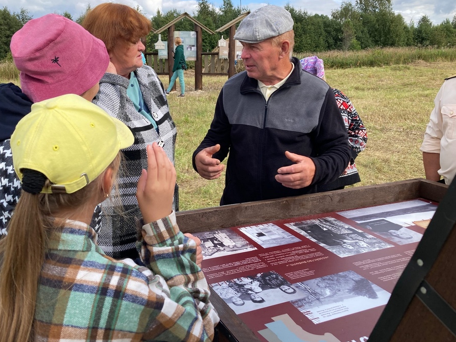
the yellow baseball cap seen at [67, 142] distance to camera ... 4.3 ft
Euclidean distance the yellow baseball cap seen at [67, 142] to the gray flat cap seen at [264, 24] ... 3.7 ft
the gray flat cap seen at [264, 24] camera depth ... 7.2 ft
